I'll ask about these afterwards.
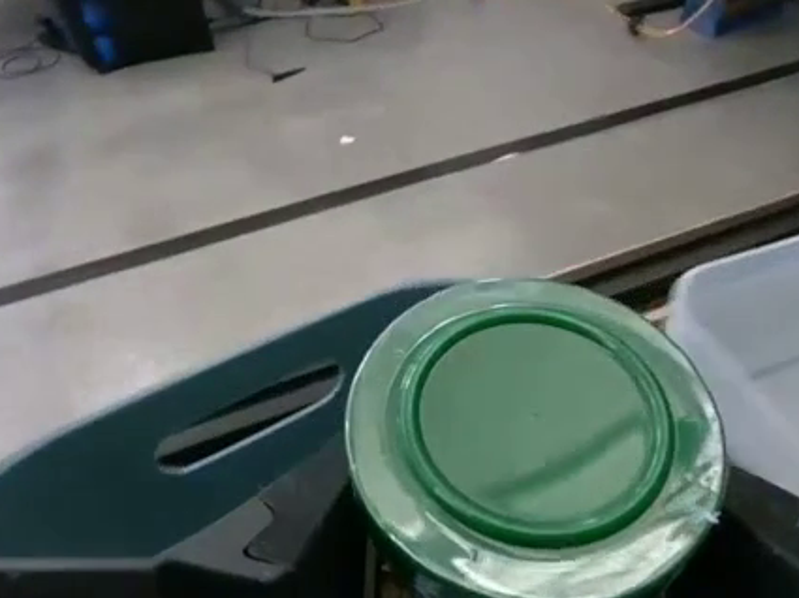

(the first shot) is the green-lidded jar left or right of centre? right
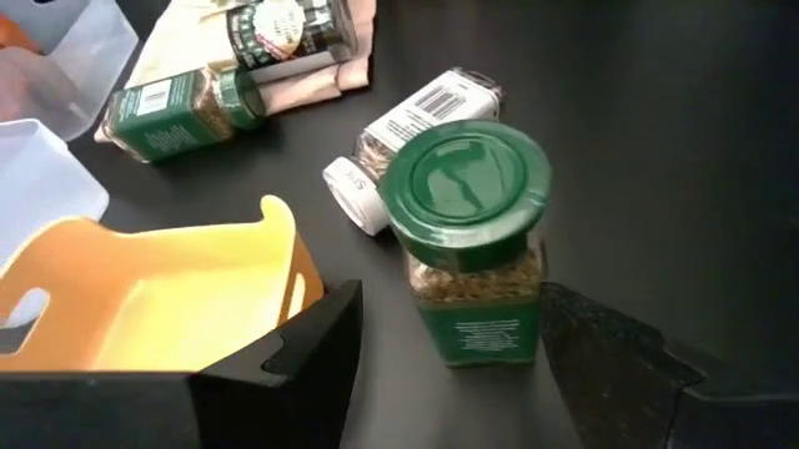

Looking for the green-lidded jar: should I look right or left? left
